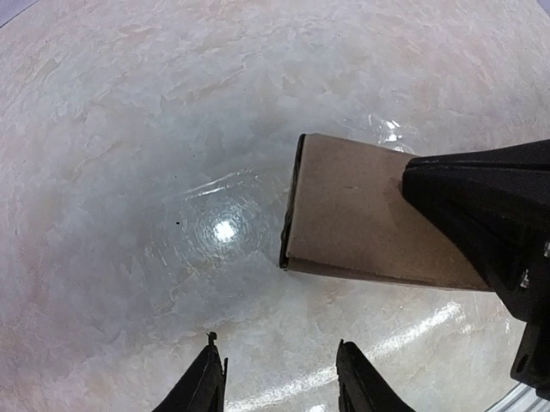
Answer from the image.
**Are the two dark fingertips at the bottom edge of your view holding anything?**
No, they are apart with nothing between them.

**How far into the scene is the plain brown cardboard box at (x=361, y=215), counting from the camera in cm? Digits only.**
11.4

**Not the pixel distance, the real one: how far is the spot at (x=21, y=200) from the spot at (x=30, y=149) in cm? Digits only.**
5.4

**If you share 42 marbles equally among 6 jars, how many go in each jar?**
7 marbles

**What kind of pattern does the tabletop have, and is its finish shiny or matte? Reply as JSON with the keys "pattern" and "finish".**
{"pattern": "marbled", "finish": "shiny"}

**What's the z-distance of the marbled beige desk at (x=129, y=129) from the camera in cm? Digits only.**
24.3

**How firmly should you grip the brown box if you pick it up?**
Gently, so it isn't crushed

